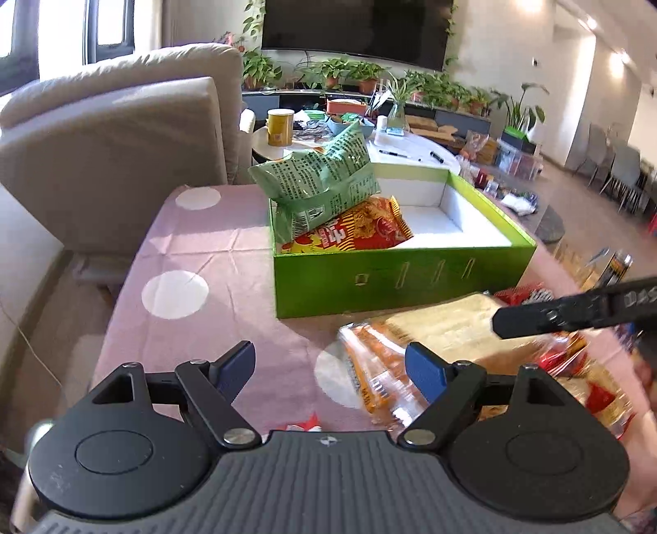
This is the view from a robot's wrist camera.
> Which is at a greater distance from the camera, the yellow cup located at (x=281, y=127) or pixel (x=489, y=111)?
pixel (x=489, y=111)
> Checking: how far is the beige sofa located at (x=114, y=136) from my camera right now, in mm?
about 390 mm
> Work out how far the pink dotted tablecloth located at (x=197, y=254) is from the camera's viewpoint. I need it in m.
about 0.325 m
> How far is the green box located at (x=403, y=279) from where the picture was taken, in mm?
about 261 mm
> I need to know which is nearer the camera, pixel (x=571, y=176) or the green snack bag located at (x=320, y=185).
the green snack bag located at (x=320, y=185)
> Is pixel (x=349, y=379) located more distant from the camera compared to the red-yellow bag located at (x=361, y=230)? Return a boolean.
false
